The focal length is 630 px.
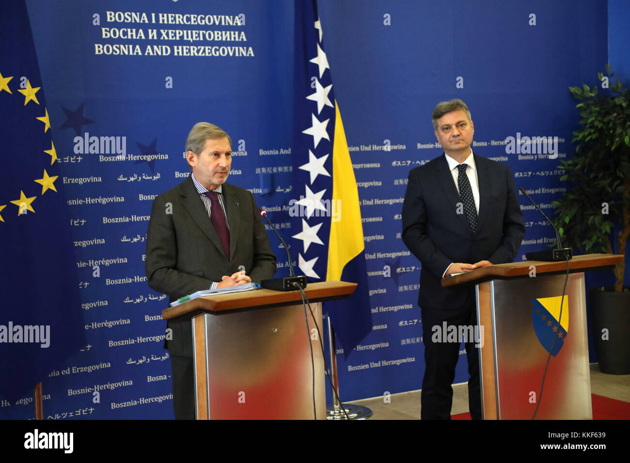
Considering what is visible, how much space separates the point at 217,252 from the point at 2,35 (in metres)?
1.78

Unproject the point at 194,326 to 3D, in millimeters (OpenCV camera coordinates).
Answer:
(-473, 374, 2488)

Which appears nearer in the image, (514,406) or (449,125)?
(514,406)

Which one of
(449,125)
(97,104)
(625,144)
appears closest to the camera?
(449,125)

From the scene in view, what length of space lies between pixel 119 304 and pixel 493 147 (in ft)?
10.7

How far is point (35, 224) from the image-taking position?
11.5 feet

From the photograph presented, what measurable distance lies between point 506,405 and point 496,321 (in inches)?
14.9

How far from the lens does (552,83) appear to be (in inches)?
218

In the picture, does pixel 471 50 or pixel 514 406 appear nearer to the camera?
pixel 514 406

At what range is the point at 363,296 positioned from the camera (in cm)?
450

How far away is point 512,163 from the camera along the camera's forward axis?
5414mm

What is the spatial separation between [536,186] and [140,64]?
3444mm

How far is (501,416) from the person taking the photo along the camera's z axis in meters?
2.82

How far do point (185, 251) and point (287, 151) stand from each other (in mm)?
1878

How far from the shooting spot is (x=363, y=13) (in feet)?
15.9

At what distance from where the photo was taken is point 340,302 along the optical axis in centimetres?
435

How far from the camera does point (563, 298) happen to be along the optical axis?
2.97 m

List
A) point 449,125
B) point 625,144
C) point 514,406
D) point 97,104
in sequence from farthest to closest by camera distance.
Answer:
point 625,144 → point 97,104 → point 449,125 → point 514,406

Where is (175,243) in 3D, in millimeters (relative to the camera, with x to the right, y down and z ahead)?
(-638, 56, 2889)

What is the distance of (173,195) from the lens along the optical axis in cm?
292

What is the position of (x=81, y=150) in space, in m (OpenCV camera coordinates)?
(-1.46, -0.51, 3.96)

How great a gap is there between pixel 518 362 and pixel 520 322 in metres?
0.18

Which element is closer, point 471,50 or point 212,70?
point 212,70
